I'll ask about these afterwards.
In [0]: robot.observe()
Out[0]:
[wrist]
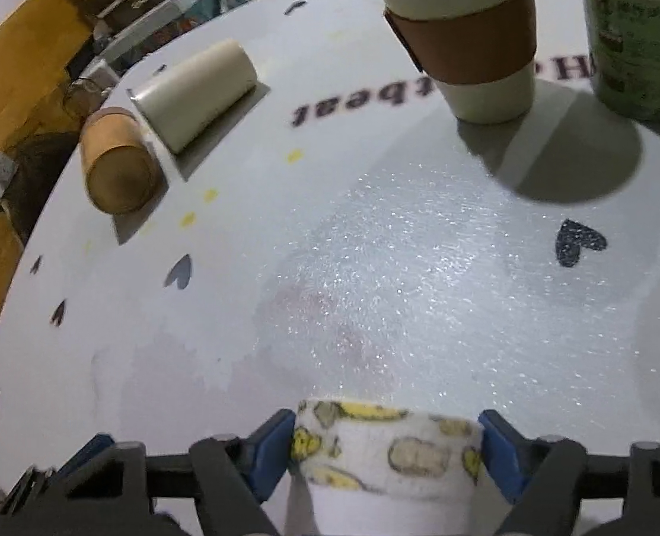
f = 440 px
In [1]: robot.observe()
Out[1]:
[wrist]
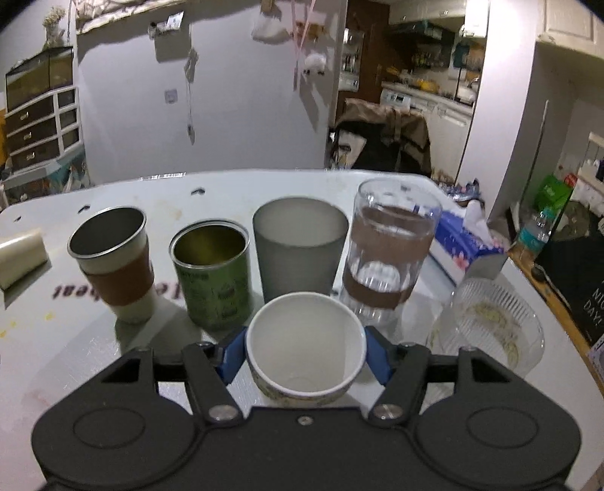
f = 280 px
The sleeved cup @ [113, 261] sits 19.3 centimetres from the camera.
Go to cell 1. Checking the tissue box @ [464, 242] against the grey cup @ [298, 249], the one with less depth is the grey cup.
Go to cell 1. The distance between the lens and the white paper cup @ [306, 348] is 15.3 centimetres.
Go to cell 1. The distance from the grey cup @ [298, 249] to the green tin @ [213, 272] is 7.5 centimetres.
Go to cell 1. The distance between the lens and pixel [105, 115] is 84.3 centimetres.
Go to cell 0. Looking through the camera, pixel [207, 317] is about 26.6 centimetres away.
